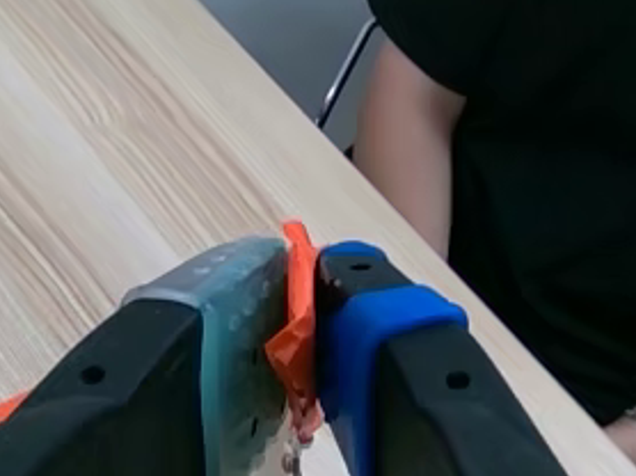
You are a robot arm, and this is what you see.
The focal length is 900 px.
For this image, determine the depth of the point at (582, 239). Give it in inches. 26.5 inches
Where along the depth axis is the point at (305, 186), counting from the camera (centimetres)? 57.9 centimetres
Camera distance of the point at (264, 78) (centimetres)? 63.3 centimetres
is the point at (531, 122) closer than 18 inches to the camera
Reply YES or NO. NO
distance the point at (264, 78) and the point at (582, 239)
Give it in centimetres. 26.7 centimetres
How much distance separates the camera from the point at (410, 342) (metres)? 0.098 metres
